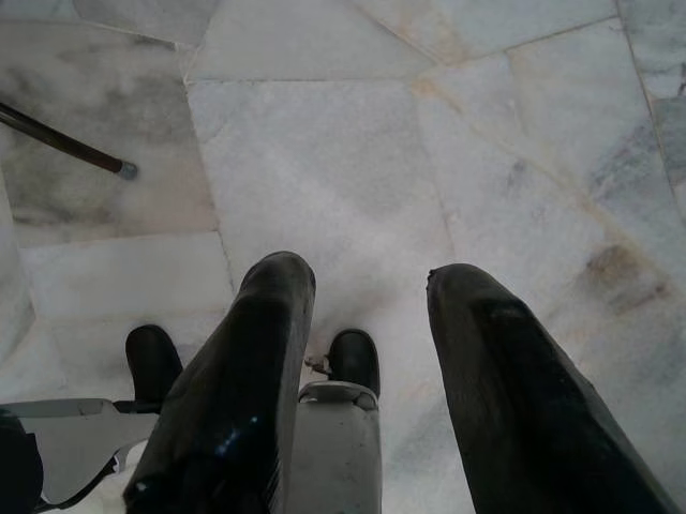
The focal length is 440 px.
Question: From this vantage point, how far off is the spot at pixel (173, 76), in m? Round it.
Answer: approx. 0.65 metres

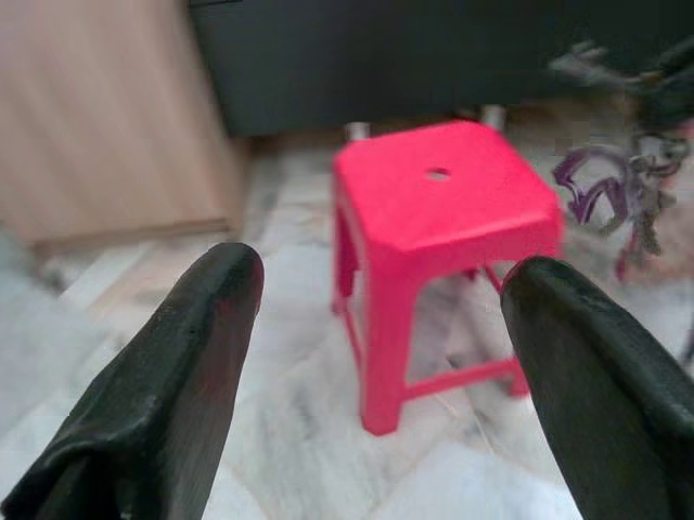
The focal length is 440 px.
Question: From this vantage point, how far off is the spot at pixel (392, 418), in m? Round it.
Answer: approx. 0.78 metres

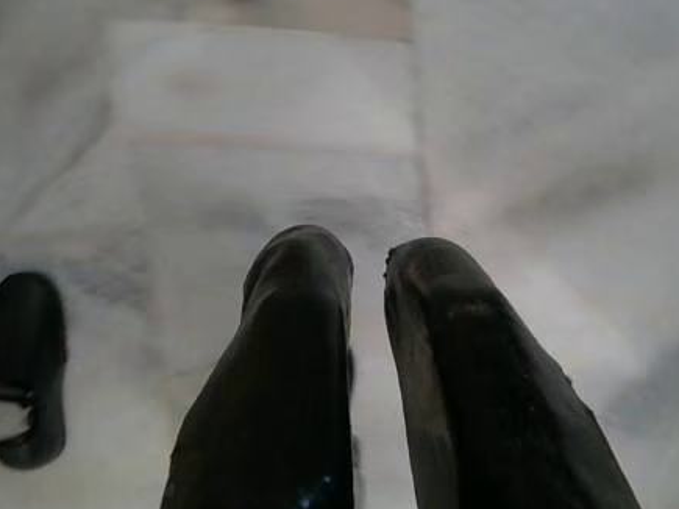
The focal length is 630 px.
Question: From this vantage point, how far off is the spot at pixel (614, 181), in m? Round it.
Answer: approx. 0.63 metres

